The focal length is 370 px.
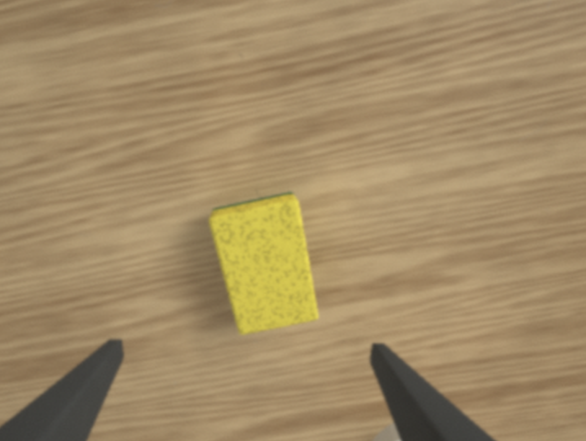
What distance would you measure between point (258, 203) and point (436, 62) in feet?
0.45

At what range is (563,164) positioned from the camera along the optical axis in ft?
0.90

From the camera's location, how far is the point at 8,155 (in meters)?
0.23

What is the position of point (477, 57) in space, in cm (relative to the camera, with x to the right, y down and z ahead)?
(10.9, -9.5, 24.8)

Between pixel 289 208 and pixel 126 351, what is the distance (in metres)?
0.17

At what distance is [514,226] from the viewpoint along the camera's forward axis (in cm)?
28.2

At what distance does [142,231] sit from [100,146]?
0.06 meters

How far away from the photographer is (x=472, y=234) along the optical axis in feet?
0.92

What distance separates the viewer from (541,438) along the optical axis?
346 millimetres

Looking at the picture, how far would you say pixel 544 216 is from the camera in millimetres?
283

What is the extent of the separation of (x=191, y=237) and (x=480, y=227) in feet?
0.67

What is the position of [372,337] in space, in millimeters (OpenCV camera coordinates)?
(62, 93, 295)

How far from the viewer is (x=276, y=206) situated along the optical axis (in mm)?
230

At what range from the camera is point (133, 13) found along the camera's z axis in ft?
0.71

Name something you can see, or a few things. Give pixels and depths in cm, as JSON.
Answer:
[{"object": "sponge", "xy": [265, 262], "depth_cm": 23.8}]
